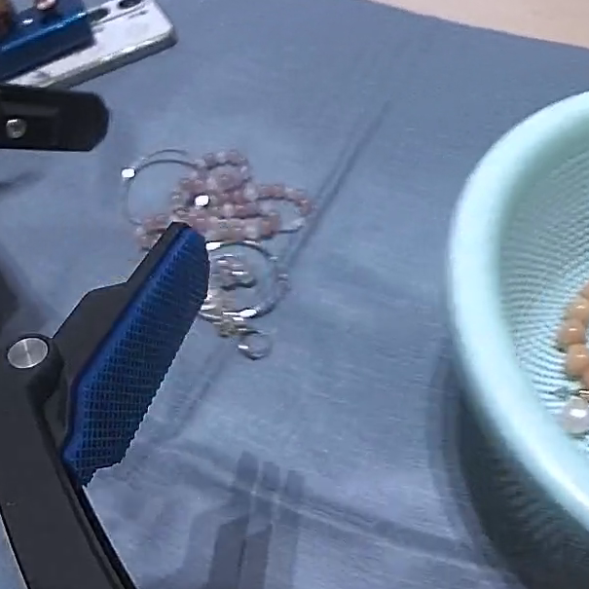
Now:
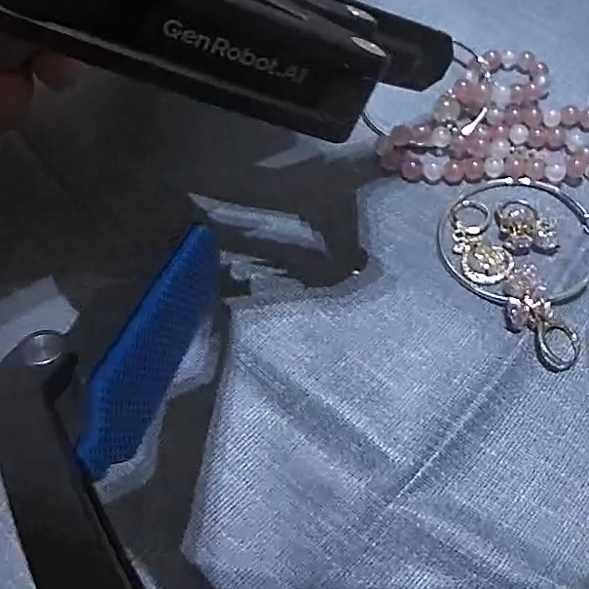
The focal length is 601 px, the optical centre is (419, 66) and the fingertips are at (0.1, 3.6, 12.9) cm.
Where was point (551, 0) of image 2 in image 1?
[256, 103]
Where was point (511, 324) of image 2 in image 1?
[222, 333]
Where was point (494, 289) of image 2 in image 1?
[210, 313]
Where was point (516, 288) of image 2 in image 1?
[225, 310]
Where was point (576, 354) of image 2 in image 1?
[268, 347]
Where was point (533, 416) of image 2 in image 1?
[241, 386]
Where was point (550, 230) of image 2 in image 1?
[248, 271]
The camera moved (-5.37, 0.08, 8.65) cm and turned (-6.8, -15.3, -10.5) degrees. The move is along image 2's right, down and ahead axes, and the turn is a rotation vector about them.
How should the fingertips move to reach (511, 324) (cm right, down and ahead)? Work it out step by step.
Match in image 1: (222, 333)
Lens distortion: too large to triangulate
Depth ≈ 13.6 cm
Right of the camera ≈ 2.2 cm
Down from the camera ≈ 6.3 cm
Offset = (right, down, depth) − fingertips = (2.2, 6.3, 13.6) − (0.1, 3.6, 12.9) = (2.1, 2.7, 0.7) cm
Is that point where the fingertips would close? no
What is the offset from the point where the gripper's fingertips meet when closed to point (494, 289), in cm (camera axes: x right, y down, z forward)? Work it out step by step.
Match in image 1: (210, 313)
Lens distortion: too large to triangulate
Depth ≈ 14.4 cm
Right of the camera ≈ 1.9 cm
Down from the camera ≈ 5.7 cm
Offset = (right, down, depth) − fingertips = (1.9, 5.7, 14.4) − (0.1, 3.6, 12.9) = (1.8, 2.1, 1.5) cm
Is that point where the fingertips would close? no
